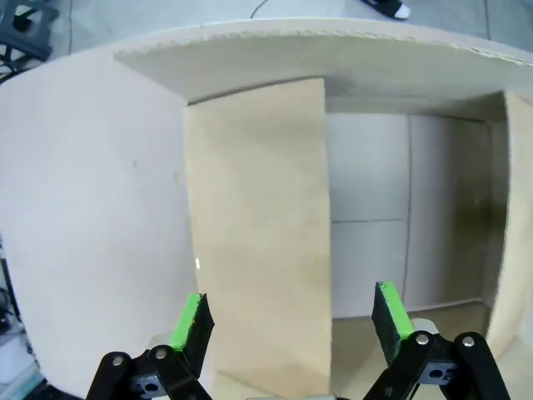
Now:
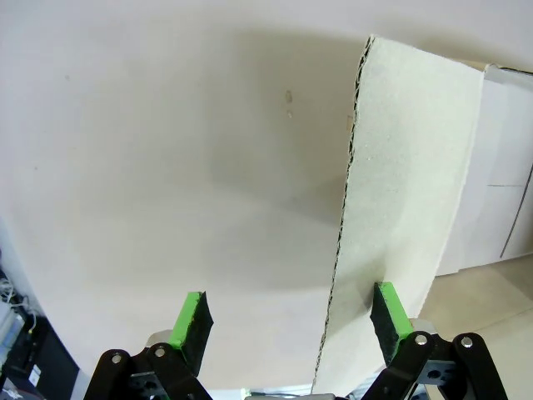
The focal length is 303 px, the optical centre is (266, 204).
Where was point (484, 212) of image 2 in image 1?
[345, 251]
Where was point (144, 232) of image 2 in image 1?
[69, 255]
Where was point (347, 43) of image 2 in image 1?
[167, 122]
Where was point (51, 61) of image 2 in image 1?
[29, 145]
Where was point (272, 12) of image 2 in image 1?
[124, 112]
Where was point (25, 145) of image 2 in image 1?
[16, 193]
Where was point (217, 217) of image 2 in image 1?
[105, 247]
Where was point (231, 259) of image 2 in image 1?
[117, 281]
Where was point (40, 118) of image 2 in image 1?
[23, 178]
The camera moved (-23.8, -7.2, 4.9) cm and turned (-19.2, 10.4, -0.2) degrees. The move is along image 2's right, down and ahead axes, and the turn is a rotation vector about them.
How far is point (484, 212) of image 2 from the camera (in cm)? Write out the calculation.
Match in image 1: (345, 251)
Lens distortion: too large to triangulate
Depth ≈ 30.4 cm
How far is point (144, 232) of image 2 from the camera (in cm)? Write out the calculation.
Match in image 1: (69, 255)
Lens distortion: too large to triangulate
Depth ≈ 27.4 cm
